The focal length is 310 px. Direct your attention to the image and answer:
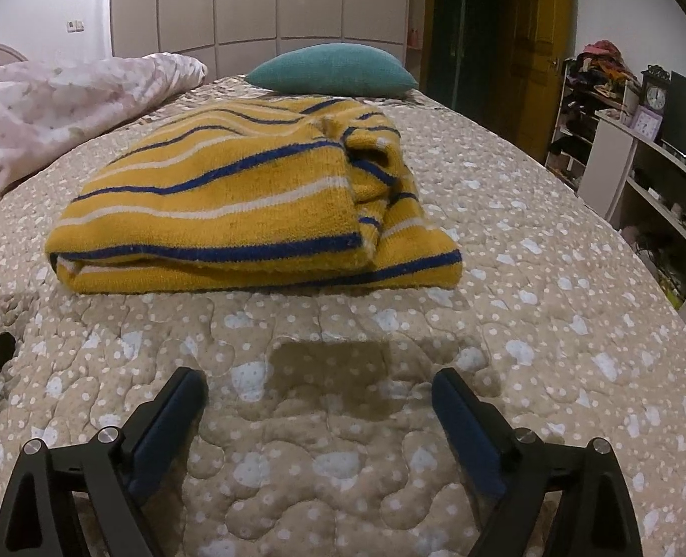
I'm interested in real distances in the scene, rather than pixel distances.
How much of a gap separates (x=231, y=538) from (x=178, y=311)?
98mm

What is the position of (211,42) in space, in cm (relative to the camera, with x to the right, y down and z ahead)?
(-85.3, -163.6, 148.8)

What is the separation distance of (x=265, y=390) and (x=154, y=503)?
5.8 centimetres

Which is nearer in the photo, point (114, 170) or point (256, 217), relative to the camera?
point (256, 217)

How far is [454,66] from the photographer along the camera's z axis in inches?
93.55

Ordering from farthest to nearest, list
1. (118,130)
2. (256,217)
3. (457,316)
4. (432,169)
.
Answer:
(118,130)
(432,169)
(457,316)
(256,217)

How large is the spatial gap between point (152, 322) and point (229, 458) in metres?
0.07

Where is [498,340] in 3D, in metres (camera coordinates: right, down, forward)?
(0.071, 0.027, 0.124)

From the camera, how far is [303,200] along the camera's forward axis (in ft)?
0.34

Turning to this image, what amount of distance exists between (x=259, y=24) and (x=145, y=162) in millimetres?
2136

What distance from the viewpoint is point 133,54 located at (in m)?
1.37

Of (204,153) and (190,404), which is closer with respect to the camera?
(190,404)

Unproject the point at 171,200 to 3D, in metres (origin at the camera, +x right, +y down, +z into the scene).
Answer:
(-0.078, -0.037, 0.122)

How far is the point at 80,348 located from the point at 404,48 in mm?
2325

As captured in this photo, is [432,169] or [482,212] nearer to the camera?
[482,212]

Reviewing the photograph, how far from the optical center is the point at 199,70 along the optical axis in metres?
1.03

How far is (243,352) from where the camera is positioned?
0.368 feet

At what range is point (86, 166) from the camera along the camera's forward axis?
31.3cm

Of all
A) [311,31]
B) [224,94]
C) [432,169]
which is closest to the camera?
[432,169]

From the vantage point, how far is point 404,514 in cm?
7.1

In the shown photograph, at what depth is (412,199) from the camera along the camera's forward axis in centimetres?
15.5

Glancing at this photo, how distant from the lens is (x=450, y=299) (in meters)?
0.14

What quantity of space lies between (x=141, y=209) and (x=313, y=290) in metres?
0.09
